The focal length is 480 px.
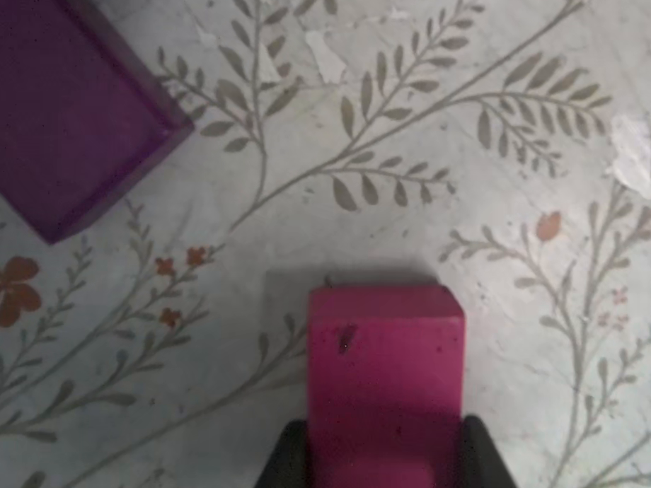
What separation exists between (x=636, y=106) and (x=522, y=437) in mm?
72

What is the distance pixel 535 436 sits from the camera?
108mm

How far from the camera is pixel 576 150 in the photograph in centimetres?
9.2

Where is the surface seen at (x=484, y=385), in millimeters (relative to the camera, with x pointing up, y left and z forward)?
(-28, -35, 106)

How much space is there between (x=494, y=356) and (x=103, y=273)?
8.2 centimetres

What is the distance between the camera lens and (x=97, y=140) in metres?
0.082

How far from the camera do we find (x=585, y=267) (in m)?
0.098

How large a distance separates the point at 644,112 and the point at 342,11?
6.5 centimetres

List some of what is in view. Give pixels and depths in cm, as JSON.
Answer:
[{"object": "magenta block", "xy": [386, 361], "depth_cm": 8.7}]

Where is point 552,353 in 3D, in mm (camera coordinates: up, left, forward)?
(-22, -50, 103)

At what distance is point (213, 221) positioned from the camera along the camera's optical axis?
0.098 meters

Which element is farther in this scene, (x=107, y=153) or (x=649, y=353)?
(x=649, y=353)

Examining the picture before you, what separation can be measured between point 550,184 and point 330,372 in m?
0.056

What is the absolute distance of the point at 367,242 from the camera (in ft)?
0.322

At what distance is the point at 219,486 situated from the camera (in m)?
0.113

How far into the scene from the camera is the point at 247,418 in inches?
4.27
